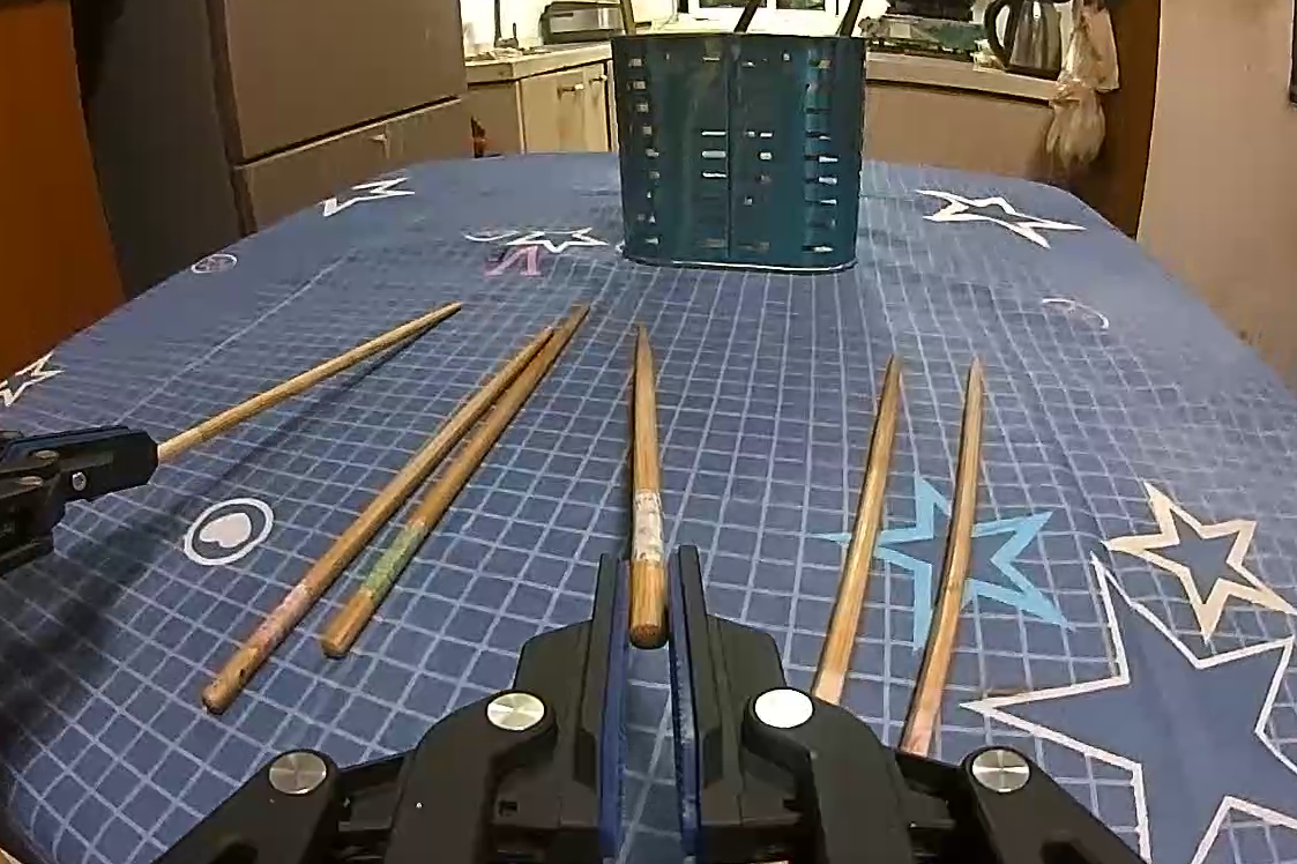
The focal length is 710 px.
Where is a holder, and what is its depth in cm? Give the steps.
Location: (739, 164)
Endpoints: (620, 149), (861, 154)
Span in pixels = sqrt((861 - 620)^2 + (154 - 149)^2) = 241 px
Real span: about 14.0 cm
Distance from the camera = focal length * real span / span in pixels = 710 * 14.0 / 241 = 41.2 cm
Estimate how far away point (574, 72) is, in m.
1.909
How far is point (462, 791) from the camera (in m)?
0.064
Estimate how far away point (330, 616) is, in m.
0.182
